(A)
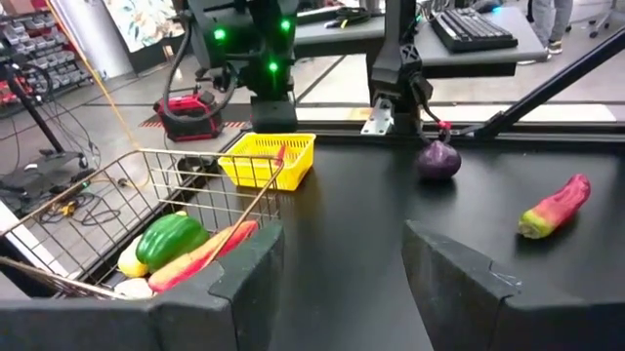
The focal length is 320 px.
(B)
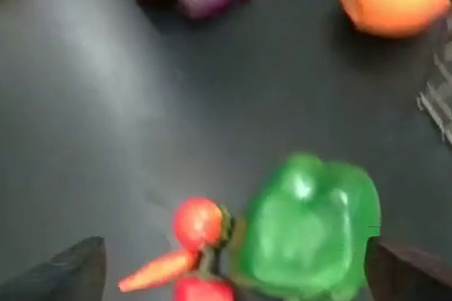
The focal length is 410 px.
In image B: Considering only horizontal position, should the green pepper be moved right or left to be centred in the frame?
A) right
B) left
B)
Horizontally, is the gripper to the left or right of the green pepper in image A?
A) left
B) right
B)
